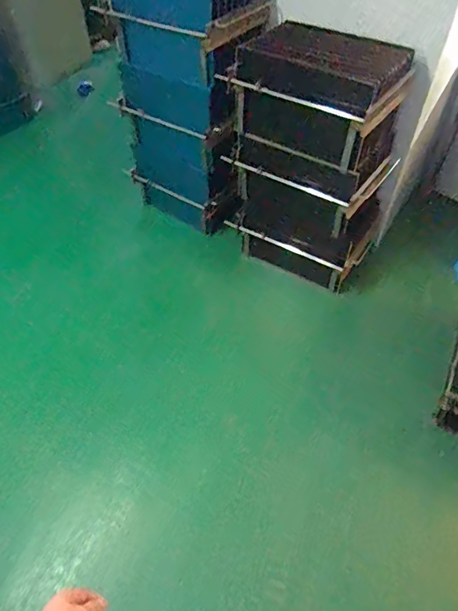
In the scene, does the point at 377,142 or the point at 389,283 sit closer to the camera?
the point at 377,142

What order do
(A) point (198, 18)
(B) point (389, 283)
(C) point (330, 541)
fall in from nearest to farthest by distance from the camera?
(C) point (330, 541) < (A) point (198, 18) < (B) point (389, 283)

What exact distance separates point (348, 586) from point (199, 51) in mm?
1818

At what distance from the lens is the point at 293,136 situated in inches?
67.10

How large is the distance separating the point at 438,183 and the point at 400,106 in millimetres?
768

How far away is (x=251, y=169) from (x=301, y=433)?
110.7 cm

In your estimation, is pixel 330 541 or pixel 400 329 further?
pixel 400 329

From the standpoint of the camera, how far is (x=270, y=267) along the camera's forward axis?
80.71 inches

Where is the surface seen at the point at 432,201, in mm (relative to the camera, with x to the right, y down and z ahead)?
(1057, -540, 2240)

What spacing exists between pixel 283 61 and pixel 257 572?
1690 millimetres

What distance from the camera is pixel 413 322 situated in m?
2.31

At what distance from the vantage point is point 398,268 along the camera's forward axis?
240.7 cm

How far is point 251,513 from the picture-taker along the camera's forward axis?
4.530ft

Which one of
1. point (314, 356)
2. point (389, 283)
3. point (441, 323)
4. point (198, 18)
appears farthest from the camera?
point (389, 283)

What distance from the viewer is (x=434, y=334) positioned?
223.1 cm

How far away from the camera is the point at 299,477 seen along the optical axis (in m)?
1.44

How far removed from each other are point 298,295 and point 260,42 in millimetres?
1013

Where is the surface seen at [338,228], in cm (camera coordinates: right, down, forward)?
(45.0, -31.5, 177.4)

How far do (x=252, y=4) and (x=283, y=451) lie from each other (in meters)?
1.60

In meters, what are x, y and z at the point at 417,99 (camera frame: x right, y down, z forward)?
(0.701, -0.764, 1.599)

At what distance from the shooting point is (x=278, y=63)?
1.56m

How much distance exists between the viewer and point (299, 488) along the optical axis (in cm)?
140.4

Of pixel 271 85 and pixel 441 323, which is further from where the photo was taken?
pixel 441 323
